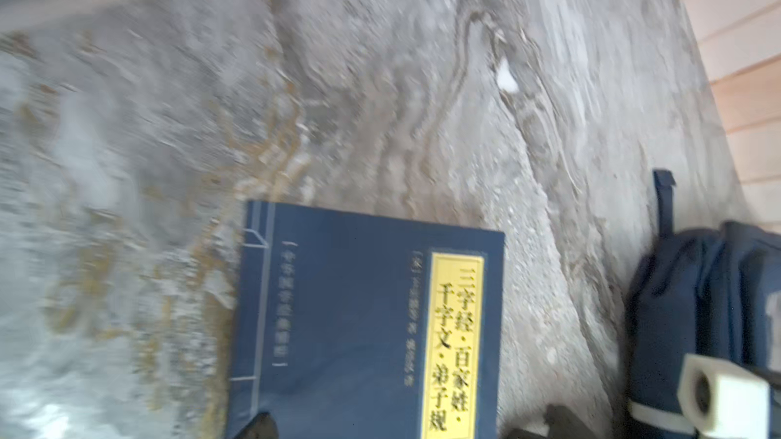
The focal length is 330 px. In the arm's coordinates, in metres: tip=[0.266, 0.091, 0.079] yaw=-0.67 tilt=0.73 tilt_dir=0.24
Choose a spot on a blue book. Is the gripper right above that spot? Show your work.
Blue book: at (367, 348)
Where the gripper would land: (340, 368)
Gap right in the picture ≈ 0.013 m
Gap up in the picture ≈ 0.008 m
Picture right, in the arm's axes = (cos(yaw), sin(yaw)) = (cos(-0.67), sin(-0.67)) = (0.784, -0.621)
Picture up, in the arm's axes = (-sin(yaw), cos(yaw)) = (0.621, 0.784)
Move = gap right × picture right + gap up × picture up = 0.013 × (0.784, -0.621) + 0.008 × (0.621, 0.784) = (0.015, -0.002) m
Target = tip + move = (0.266, 0.091) + (0.015, -0.002) = (0.281, 0.089) m
Distance to move = √(0.015² + (-0.002)²) = 0.015 m
Lined up (within 0.02 m)? 0.015 < 0.02, so yes
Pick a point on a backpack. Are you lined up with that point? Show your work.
Backpack: at (736, 293)
Where the gripper would land: (340, 368)
Gap right in the picture ≈ 0.283 m
Gap up in the picture ≈ 0.024 m
Picture right, in the arm's axes = (cos(yaw), sin(yaw)) = (cos(-0.67), sin(-0.67)) = (0.784, -0.621)
Picture up, in the arm's axes = (-sin(yaw), cos(yaw)) = (0.621, 0.784)
Move = gap right × picture right + gap up × picture up = 0.283 × (0.784, -0.621) + 0.024 × (0.621, 0.784) = (0.237, -0.157) m
Target = tip + move = (0.266, 0.091) + (0.237, -0.157) = (0.503, -0.066) m
Distance to move = √(0.237² + (-0.157)²) = 0.284 m
Lined up (within 0.02 m)? 0.284 ≥ 0.02, so no
